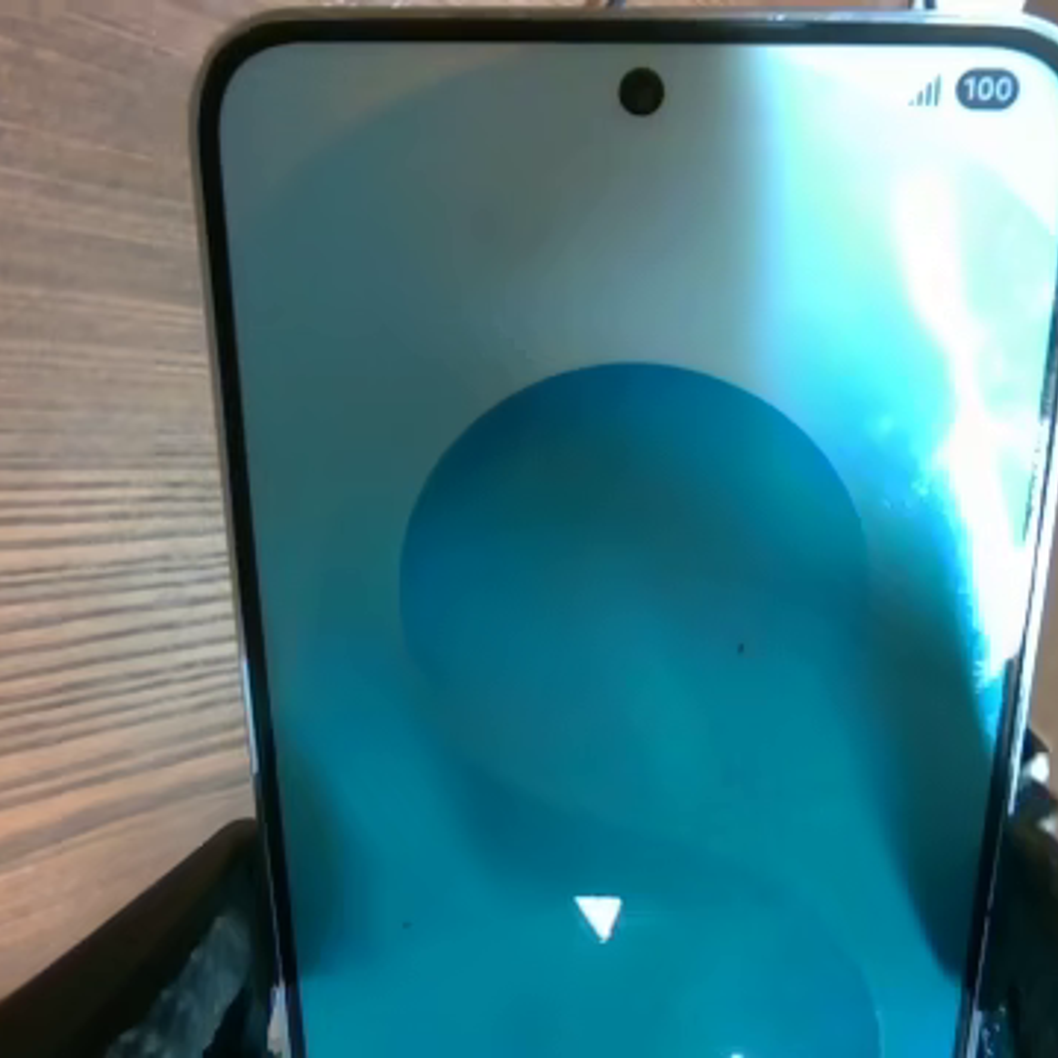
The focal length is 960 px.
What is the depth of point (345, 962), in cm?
9.3
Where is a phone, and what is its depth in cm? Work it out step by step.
Pixel: (648, 263)
Edges: (230, 534), (1047, 534)
Size in the image = 1047 − 230 = 817 px
Real size ≈ 7.1 cm
Depth = focal length × real size ÷ size in the image = 960 × 7.1 ÷ 817 = 8.3 cm
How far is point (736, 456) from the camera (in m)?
0.082
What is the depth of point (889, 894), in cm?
9.1
